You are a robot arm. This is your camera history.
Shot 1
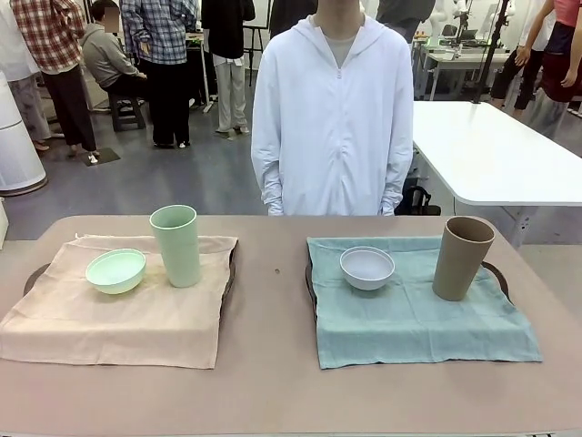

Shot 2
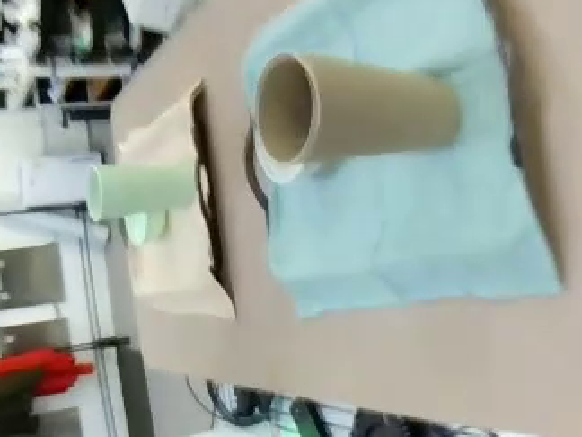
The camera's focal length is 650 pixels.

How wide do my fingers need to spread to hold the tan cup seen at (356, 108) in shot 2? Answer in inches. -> 2.7
